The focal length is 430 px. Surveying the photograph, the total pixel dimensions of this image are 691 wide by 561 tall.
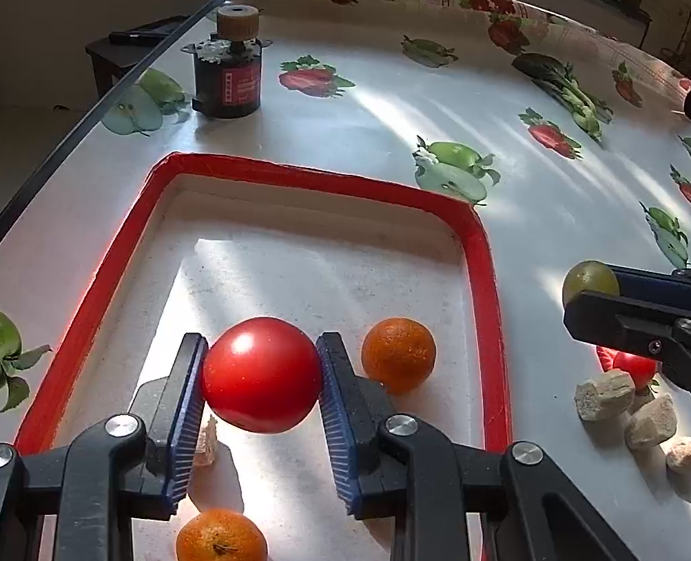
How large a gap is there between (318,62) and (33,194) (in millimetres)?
325

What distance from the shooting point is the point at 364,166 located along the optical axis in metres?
0.320

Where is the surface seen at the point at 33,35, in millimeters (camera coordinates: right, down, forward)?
(-1202, -969, 1132)

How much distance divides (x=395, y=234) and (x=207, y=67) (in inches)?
7.75

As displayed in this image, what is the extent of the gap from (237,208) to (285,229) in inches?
1.38

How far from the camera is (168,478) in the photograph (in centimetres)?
7.1

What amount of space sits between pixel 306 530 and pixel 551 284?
0.743 ft

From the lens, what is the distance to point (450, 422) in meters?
0.209

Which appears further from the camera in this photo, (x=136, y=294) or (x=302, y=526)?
(x=136, y=294)

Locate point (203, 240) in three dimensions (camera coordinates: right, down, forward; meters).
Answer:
(-0.085, -0.024, 0.245)

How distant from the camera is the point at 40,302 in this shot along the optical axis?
0.190m

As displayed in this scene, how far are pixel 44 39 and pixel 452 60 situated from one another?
1611 mm

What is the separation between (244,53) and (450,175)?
195 mm

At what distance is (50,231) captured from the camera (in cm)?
20.9

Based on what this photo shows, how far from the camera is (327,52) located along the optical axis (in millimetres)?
440

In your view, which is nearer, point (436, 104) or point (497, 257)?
point (497, 257)

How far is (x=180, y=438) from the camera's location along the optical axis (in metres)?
0.080

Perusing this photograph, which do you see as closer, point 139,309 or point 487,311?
point 139,309

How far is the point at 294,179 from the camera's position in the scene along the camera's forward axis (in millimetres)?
261

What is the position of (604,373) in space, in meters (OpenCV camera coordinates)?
(0.164, 0.060, 0.225)

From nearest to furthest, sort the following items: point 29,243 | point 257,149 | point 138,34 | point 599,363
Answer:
point 29,243
point 599,363
point 257,149
point 138,34

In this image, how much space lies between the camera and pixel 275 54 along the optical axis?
42.1 centimetres

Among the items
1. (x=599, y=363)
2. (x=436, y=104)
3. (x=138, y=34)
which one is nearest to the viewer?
(x=599, y=363)
